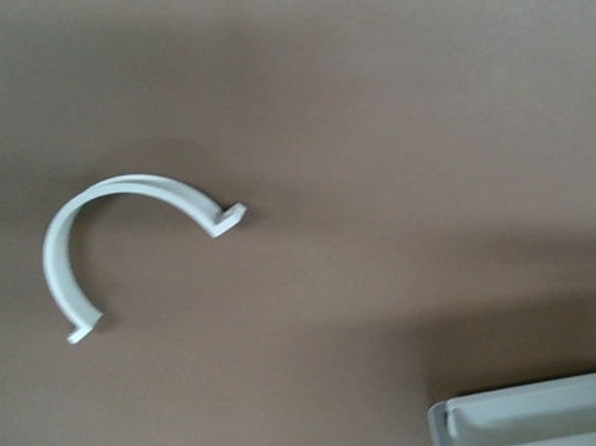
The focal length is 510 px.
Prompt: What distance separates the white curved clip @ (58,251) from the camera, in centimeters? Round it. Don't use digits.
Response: forty-three centimetres

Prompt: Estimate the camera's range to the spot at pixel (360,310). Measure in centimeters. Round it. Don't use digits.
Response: forty-five centimetres

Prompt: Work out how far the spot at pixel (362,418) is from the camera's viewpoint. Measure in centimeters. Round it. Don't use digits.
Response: fifty centimetres

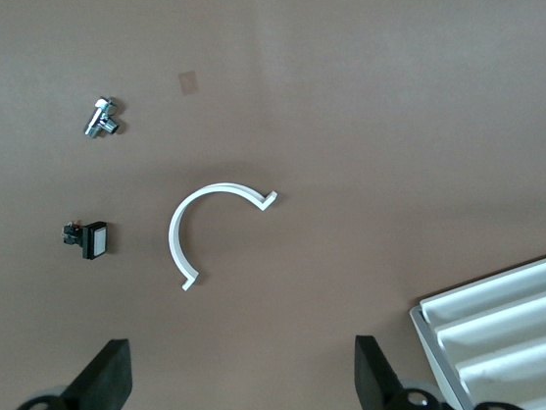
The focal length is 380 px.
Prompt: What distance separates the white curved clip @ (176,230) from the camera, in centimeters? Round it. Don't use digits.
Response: fifty-six centimetres

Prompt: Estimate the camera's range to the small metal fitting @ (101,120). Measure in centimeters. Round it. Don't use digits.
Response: fifty-two centimetres

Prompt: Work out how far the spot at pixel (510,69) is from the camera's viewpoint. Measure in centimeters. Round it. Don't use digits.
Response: forty-eight centimetres

